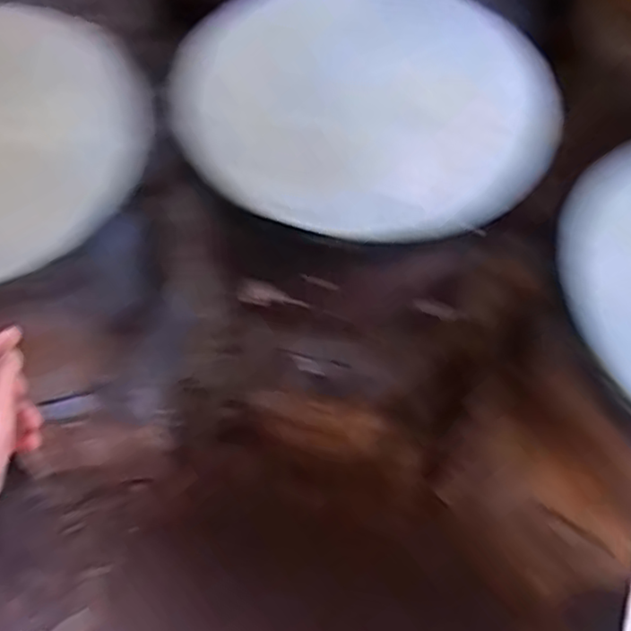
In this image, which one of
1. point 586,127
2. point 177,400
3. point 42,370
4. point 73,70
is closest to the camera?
point 73,70

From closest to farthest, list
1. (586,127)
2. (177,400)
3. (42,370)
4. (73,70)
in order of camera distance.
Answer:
(73,70), (42,370), (586,127), (177,400)

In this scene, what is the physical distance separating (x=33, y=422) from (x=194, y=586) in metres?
0.87

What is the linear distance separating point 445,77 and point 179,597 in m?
1.05

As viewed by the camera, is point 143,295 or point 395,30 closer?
point 395,30

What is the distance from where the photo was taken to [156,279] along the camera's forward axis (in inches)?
33.21

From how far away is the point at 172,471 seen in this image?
1.32m

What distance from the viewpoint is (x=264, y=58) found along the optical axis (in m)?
0.74

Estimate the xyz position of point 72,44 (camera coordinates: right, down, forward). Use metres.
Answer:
(-0.256, -0.285, 0.707)

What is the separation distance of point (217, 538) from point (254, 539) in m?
0.07

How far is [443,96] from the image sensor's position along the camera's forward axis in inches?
28.12

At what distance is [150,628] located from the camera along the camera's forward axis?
4.183 ft

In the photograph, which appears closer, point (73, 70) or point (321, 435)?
point (73, 70)

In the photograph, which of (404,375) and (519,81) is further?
(404,375)

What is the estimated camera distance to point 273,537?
131.1cm

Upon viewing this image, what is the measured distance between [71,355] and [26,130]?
27.5 cm

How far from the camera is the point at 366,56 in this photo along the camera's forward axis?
2.414 ft

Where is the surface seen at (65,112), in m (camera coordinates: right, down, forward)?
(-0.257, -0.208, 0.690)

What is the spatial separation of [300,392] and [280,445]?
0.28 metres

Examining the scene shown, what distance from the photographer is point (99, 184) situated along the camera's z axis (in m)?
0.68

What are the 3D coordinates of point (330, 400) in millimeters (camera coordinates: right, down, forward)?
(22, 135, 1083)

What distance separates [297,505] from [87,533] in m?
0.41

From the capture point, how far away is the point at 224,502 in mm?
1324
